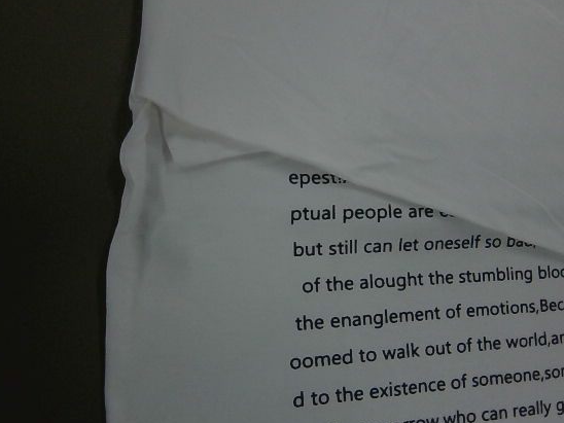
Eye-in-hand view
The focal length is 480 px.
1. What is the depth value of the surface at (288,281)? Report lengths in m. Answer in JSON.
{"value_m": 0.291}
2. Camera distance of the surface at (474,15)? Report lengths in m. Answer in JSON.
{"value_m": 0.332}
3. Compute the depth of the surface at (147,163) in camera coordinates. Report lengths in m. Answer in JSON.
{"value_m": 0.276}
